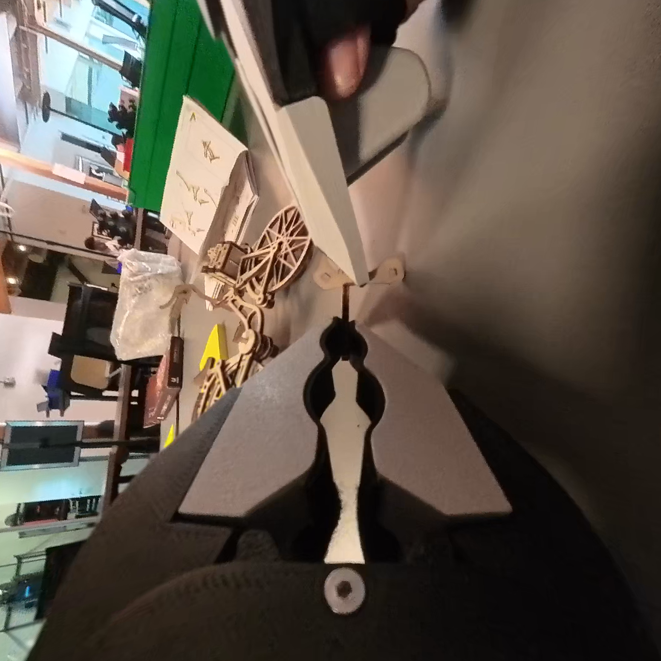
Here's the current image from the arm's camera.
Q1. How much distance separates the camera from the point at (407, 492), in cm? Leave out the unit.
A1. 6.5

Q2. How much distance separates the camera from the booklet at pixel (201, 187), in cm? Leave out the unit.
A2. 43.8

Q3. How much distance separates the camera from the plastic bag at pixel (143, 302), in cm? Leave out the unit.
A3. 60.3

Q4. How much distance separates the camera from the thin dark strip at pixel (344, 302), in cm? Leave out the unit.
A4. 14.8

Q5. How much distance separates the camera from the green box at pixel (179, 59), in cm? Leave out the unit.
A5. 47.4

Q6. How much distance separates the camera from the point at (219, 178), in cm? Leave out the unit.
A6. 42.1

